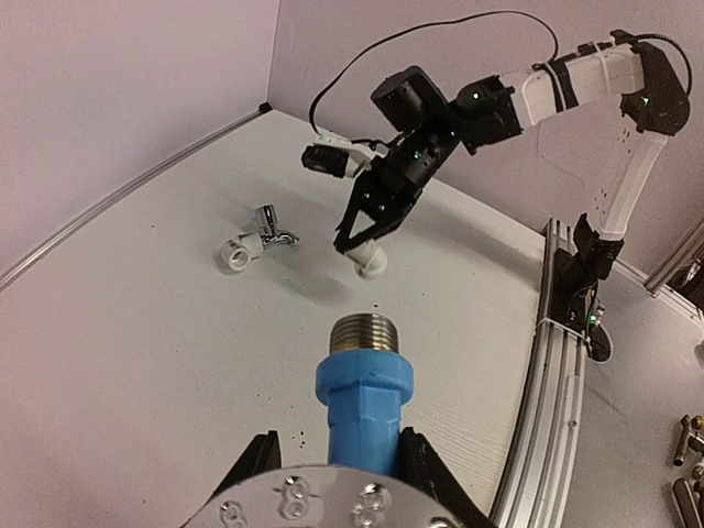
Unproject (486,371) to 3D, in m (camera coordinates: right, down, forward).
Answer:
(0.199, 0.157, 0.476)

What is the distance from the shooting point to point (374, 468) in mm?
78

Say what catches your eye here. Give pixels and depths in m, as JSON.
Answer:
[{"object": "silver faucet", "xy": [270, 223], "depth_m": 0.533}, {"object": "blue faucet", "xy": [363, 403], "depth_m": 0.087}]

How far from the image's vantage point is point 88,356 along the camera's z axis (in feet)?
1.226

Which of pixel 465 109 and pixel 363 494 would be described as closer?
pixel 363 494

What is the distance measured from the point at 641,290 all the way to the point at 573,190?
0.958 ft

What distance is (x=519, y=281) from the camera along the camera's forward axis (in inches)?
24.26

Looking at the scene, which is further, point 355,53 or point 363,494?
point 355,53

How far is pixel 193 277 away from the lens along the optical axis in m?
0.489

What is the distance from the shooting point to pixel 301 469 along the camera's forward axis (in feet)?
0.229

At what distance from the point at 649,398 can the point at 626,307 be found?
209 millimetres

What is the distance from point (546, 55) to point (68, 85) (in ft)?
2.609

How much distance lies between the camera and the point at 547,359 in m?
0.499

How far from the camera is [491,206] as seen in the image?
0.770 metres

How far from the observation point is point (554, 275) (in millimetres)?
619

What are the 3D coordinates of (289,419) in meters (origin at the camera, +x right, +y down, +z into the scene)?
(-0.059, 0.179, 0.386)

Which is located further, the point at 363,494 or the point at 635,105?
the point at 635,105

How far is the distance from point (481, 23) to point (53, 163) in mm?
772
